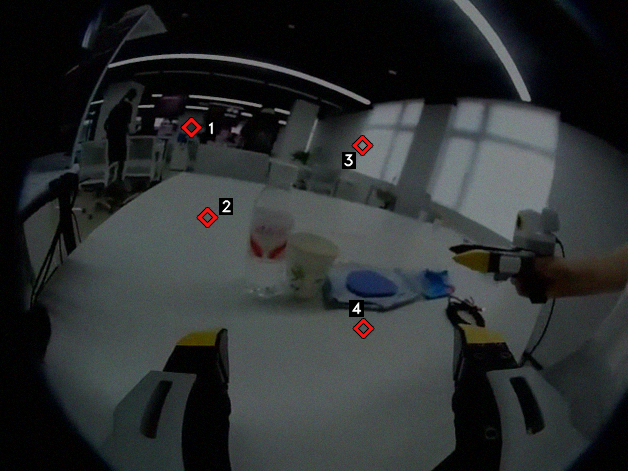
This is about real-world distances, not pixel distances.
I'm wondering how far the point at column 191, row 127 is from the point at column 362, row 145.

4.309 m

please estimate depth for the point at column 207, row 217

0.445 m

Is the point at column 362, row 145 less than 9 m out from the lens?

yes

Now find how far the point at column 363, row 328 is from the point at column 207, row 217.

0.436 m

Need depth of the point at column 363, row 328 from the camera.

0.275 m

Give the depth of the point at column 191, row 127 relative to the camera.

3.694 m

